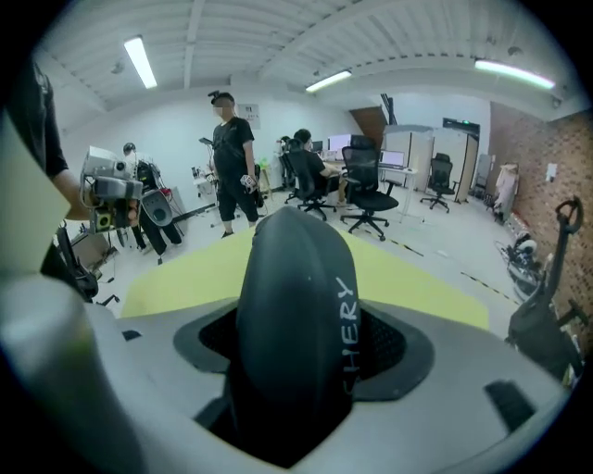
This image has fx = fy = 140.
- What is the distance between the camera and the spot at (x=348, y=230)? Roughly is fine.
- 68 inches
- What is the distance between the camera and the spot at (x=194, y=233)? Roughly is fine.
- 81 inches
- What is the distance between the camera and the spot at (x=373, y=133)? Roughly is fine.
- 175 inches
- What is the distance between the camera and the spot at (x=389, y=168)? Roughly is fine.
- 61 inches
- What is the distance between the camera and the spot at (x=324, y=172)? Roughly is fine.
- 64 inches
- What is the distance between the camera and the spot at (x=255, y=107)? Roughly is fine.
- 96 inches
